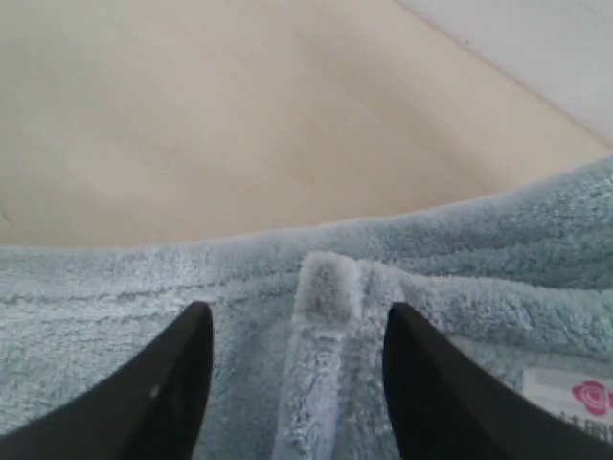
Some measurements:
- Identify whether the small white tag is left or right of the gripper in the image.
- right
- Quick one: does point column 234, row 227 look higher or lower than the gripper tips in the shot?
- higher
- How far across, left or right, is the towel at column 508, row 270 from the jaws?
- 6.1 cm right
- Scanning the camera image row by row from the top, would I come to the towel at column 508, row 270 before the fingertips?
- yes
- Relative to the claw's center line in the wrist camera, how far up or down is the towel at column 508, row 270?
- 0.6 cm up
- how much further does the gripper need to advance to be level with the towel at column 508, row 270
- 2.3 cm
